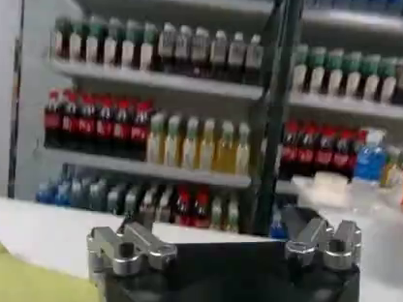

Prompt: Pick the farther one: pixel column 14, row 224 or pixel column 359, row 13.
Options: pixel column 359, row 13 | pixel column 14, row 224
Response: pixel column 359, row 13

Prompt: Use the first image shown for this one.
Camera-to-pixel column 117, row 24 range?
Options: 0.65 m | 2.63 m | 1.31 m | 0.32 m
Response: 1.31 m

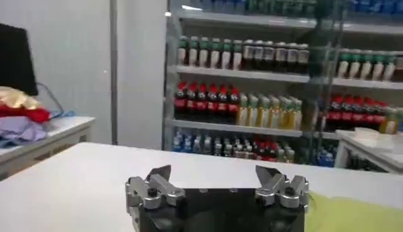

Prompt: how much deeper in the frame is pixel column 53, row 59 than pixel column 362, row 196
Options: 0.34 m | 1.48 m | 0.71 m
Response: 1.48 m

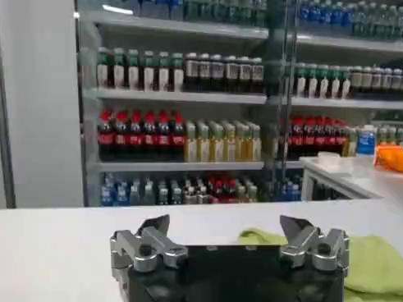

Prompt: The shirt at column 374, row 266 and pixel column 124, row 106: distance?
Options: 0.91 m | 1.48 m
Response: 1.48 m

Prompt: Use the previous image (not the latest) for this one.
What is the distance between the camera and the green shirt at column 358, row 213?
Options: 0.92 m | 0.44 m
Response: 0.44 m

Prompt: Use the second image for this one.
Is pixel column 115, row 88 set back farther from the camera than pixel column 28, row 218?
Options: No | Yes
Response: Yes

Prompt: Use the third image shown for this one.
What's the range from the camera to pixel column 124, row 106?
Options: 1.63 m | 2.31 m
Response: 1.63 m

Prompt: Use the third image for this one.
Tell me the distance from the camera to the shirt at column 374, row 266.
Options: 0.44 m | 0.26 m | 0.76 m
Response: 0.44 m

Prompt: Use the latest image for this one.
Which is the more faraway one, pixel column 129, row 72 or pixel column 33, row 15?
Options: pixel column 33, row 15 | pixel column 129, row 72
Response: pixel column 33, row 15

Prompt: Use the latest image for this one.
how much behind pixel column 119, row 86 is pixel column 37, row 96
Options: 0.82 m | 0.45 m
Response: 0.45 m

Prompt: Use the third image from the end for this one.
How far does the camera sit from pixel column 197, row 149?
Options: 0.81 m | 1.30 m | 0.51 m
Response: 1.30 m

